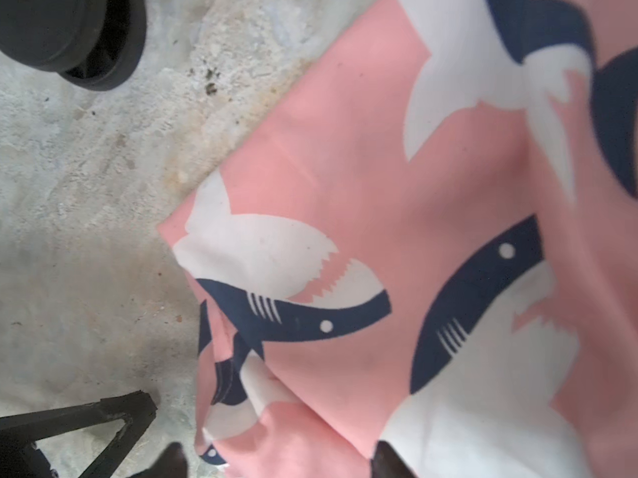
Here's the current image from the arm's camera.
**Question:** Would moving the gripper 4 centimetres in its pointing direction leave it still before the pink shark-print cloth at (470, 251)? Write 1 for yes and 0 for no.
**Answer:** 1

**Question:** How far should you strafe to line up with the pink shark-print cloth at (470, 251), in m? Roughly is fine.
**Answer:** 0.08 metres right

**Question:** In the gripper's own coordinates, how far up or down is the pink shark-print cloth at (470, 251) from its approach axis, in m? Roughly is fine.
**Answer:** 0.04 metres up

